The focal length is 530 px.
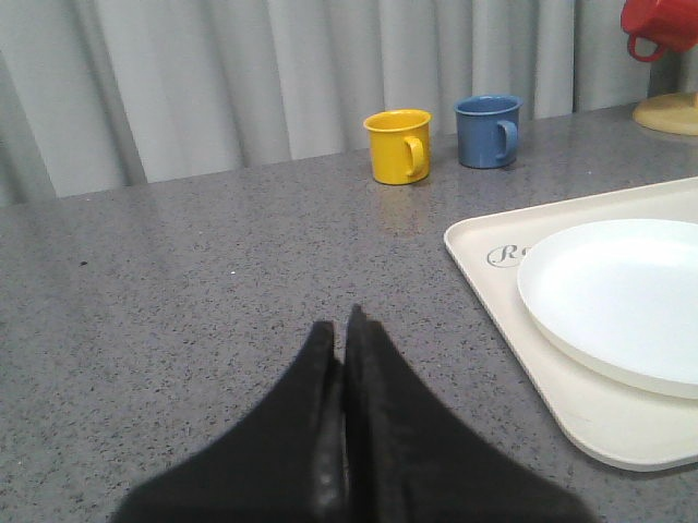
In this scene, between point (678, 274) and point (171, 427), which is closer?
point (171, 427)

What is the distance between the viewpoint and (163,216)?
62.1 centimetres

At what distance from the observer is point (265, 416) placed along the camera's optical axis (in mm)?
79

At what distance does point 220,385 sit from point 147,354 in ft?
0.248

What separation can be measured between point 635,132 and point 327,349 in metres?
0.677

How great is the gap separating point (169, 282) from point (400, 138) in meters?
0.280

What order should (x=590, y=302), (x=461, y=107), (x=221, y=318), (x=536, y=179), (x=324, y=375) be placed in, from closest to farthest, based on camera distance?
(x=324, y=375) → (x=590, y=302) → (x=221, y=318) → (x=536, y=179) → (x=461, y=107)

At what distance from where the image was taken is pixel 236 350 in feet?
1.257

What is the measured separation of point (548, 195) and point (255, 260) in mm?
297

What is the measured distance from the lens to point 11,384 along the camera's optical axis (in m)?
0.385

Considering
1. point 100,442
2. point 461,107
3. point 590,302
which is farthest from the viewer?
point 461,107

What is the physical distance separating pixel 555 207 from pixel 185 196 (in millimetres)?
431

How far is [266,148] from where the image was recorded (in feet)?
2.441

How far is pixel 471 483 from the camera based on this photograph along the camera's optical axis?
0.061m

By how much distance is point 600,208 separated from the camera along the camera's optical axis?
0.493 meters

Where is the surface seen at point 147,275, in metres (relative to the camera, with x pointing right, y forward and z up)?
(-0.188, 0.501, -0.035)

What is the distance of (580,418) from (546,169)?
14.33 inches

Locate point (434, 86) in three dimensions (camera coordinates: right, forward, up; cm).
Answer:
(11.4, 72.3, 20.3)

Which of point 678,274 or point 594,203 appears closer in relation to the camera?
point 678,274

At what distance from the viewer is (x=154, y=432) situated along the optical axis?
32.5 centimetres

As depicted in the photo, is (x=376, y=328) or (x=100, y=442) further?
(x=100, y=442)

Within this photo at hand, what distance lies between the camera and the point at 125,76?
66.7cm

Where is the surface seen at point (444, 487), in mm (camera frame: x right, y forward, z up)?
(11, 61, -28)
